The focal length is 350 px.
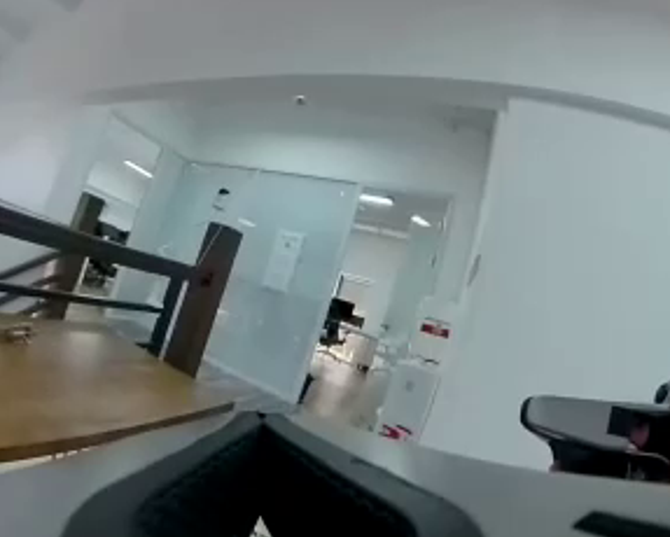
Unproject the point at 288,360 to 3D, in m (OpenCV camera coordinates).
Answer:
(-0.477, 0.992, 3.705)

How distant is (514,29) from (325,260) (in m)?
2.735

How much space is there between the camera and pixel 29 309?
6.689ft

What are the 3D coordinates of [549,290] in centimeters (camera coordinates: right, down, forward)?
(85.4, 9.6, 135.2)

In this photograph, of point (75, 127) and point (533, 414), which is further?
point (75, 127)

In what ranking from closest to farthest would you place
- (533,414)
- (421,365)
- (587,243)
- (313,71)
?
(533,414) → (587,243) → (313,71) → (421,365)

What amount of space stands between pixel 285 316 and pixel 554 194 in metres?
2.921

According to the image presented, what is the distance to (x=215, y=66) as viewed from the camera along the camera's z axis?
1922 millimetres

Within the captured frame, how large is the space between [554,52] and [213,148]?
3.924m

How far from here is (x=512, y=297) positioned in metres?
1.391

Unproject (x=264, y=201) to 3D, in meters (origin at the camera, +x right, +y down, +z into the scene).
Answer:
(-0.811, -0.786, 4.034)

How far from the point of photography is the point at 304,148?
390.8cm

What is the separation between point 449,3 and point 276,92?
1085mm

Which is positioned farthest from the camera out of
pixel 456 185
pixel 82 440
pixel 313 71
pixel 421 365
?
pixel 456 185

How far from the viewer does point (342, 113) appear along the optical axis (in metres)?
3.830

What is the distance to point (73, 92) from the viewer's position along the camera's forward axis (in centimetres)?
245.4

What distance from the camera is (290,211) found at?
3935 millimetres

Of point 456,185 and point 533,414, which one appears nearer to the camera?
point 533,414

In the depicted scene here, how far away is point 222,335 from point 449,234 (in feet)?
8.869

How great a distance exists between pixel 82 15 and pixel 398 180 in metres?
4.067

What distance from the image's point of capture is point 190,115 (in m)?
4.165

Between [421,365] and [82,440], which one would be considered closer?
[82,440]

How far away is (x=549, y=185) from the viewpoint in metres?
1.392
